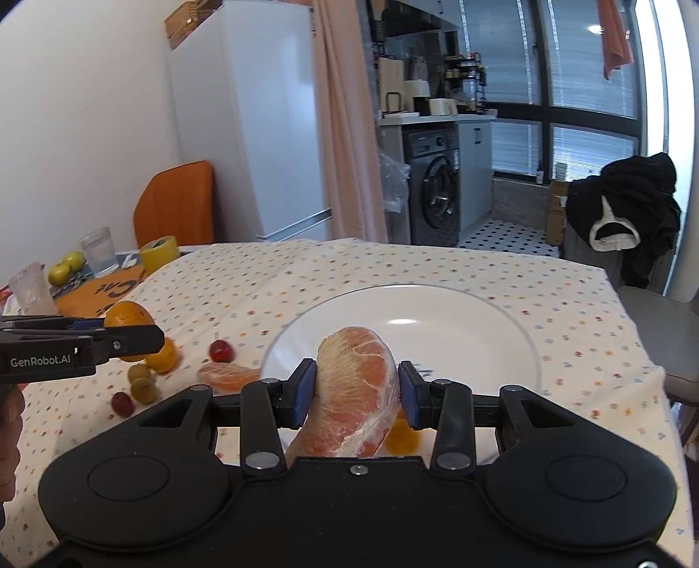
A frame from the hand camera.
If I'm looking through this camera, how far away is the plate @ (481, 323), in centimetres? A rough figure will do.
About 27 cm.
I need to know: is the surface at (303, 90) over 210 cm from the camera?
No.
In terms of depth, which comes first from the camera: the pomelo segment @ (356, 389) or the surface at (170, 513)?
The surface at (170, 513), I think.
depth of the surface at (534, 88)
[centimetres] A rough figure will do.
Maybe 194 cm.
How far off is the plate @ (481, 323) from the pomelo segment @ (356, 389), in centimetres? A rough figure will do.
About 18 cm.
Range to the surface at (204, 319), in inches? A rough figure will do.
It's 15 in away.
